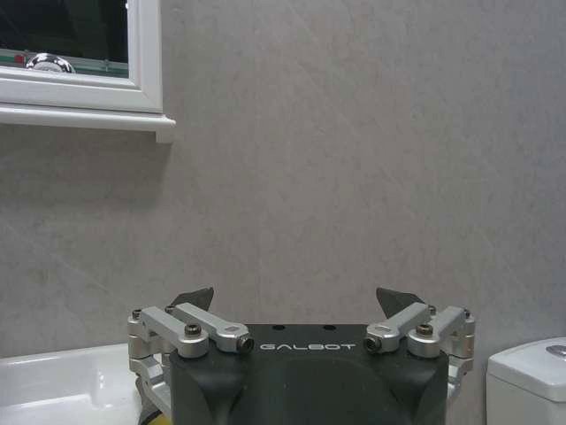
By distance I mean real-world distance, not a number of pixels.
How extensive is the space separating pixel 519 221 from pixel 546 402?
44.4 cm

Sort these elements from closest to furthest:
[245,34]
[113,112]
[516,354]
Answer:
[113,112], [245,34], [516,354]

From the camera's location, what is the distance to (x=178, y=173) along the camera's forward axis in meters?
0.650

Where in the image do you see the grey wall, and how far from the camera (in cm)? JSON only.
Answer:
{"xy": [354, 159], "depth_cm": 77.6}

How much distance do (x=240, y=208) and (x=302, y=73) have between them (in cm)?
31.8

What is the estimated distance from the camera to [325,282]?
2.471 ft

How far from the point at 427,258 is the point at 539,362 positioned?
14.46 inches

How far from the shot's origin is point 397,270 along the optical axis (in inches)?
31.93

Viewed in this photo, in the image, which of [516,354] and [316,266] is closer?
[316,266]

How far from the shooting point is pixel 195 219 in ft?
2.170

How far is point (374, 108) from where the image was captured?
31.33 inches

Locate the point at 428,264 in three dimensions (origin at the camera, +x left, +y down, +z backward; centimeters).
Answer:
(-36.5, 12.1, -84.1)

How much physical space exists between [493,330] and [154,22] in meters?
1.043

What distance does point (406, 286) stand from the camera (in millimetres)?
821

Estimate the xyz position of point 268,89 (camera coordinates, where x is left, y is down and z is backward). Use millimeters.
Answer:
(22, -257, -711)

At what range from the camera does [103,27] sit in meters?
0.552

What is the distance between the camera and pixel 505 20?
94.0 cm

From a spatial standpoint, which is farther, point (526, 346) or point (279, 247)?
point (526, 346)
